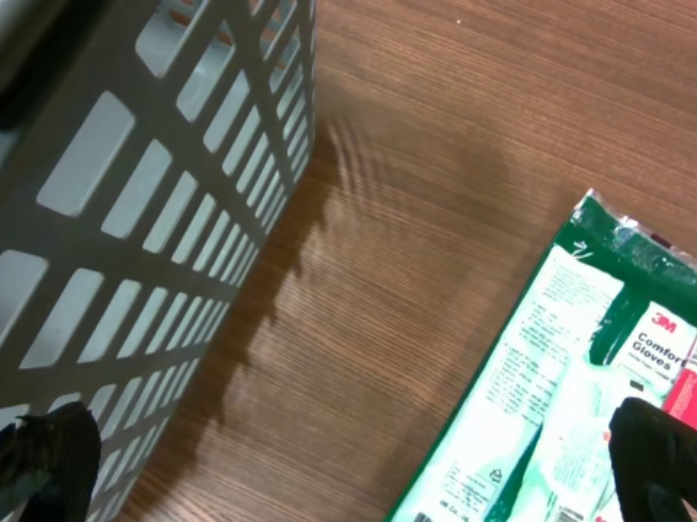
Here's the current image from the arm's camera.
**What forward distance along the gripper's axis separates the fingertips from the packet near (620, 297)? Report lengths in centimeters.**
20.4 centimeters

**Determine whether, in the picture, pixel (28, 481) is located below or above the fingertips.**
Below

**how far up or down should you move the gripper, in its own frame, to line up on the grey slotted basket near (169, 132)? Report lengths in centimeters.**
Up 4.4 centimeters

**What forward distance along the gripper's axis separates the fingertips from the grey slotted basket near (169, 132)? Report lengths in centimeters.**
7.8 centimeters

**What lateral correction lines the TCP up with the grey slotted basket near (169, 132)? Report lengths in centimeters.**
Left 6.1 centimeters

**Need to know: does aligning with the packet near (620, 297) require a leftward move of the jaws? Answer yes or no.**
No

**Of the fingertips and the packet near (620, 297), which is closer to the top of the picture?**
The packet near (620, 297)

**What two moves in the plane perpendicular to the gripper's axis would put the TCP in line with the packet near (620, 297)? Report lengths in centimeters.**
Right 17.2 centimeters, down 8.9 centimeters

